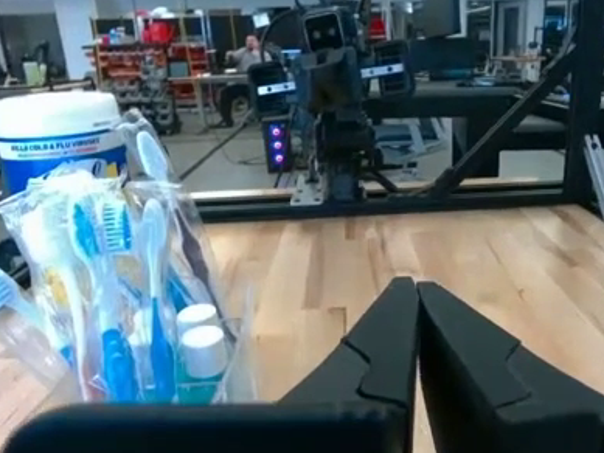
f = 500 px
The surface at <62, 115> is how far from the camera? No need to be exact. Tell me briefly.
18 inches or so.
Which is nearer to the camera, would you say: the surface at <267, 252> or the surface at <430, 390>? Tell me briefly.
Should be the surface at <430, 390>.
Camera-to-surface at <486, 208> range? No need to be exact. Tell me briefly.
Maybe 24 inches.
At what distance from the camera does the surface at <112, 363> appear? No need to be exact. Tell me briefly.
Looks like 10 inches.
